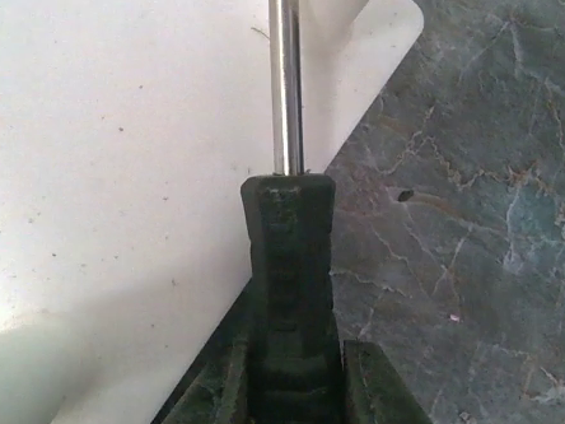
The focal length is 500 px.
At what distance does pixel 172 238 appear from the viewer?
0.098 meters

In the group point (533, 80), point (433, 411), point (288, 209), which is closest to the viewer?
point (288, 209)

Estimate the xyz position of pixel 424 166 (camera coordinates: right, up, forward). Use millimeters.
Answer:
(35, 11, 120)

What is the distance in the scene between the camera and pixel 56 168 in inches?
3.64

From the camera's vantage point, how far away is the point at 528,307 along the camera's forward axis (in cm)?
11.9

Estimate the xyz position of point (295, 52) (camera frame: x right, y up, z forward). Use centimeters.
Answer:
(0.3, 3.0, 9.4)

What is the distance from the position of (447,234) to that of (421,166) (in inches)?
0.70

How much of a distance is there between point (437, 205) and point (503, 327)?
0.033 meters

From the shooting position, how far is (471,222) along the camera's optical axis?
0.392ft

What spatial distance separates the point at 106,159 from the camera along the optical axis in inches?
3.78

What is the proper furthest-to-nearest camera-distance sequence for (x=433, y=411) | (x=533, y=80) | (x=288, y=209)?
(x=533, y=80) > (x=433, y=411) > (x=288, y=209)

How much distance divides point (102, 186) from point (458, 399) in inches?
3.52

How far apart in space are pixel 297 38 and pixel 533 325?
0.287 ft

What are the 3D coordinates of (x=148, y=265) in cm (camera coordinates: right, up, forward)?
(-2.6, -1.0, 9.6)

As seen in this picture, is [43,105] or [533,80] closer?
[43,105]

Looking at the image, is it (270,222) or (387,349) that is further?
(387,349)

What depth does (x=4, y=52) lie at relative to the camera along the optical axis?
0.310ft

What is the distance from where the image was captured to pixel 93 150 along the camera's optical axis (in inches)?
3.75

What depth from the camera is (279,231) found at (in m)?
0.082

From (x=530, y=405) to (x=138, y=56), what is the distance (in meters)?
0.117

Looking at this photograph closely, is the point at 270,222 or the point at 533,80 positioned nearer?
the point at 270,222

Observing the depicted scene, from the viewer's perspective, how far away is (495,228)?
12.1 centimetres

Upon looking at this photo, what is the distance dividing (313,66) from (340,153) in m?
0.020
